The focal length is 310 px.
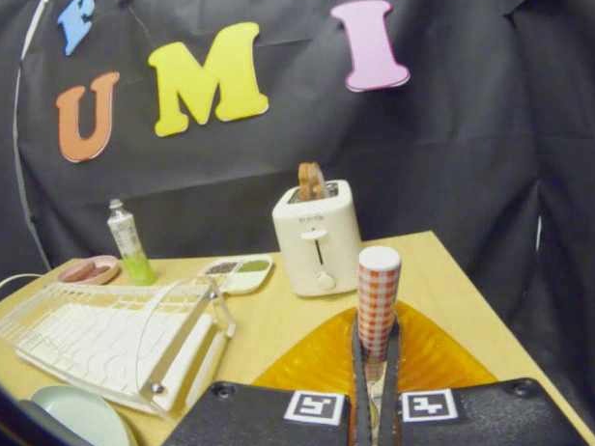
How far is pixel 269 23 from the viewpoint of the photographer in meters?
0.69

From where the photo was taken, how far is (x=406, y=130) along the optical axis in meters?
0.73

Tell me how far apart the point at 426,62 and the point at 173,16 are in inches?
31.37

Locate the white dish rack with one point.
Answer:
[111,337]

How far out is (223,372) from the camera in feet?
1.10

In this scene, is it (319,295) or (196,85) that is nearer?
(319,295)

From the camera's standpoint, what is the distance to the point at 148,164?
2.723 feet

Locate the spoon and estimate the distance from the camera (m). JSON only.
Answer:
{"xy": [378, 301], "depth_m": 0.100}

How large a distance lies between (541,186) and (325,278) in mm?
679

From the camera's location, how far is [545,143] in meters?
0.59

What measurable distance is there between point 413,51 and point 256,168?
21.80 inches

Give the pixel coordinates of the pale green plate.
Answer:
(87,417)

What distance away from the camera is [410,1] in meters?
0.60

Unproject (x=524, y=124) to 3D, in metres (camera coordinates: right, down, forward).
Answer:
(0.600, -0.300, 0.634)

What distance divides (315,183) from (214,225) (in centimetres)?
43.8

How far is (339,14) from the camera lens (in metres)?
0.66

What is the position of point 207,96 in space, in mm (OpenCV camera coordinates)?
(-268, -380, 764)

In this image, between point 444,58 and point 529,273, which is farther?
point 529,273

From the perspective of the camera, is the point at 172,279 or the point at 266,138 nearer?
the point at 172,279

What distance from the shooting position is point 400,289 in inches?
17.76

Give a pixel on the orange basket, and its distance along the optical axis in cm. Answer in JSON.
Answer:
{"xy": [426, 356], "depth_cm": 9.5}
